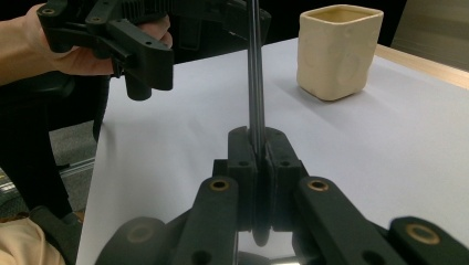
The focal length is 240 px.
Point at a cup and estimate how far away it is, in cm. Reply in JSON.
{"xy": [339, 27], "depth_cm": 27.5}
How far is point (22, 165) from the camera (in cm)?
38.6
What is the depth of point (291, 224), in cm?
8.0
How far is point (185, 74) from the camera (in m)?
0.480
